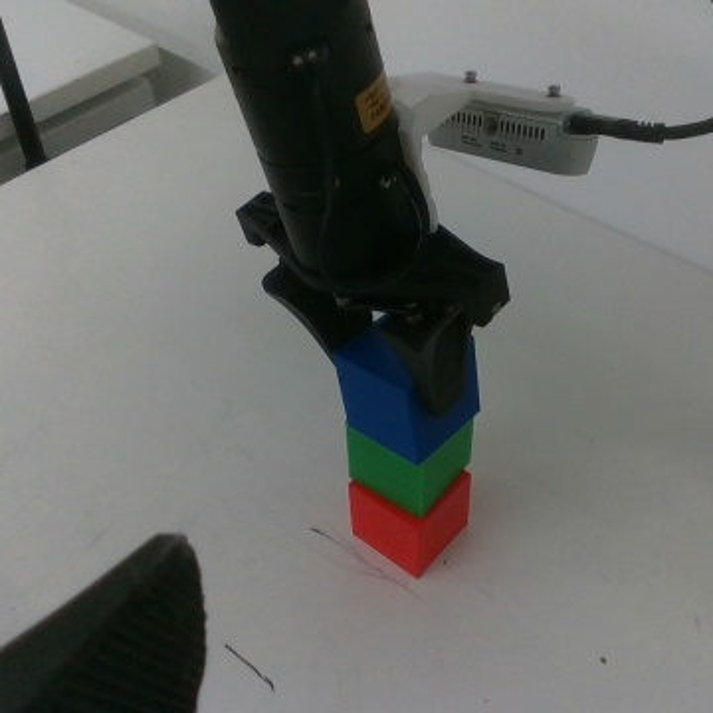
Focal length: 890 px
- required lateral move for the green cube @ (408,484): left
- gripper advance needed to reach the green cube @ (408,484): 31 cm
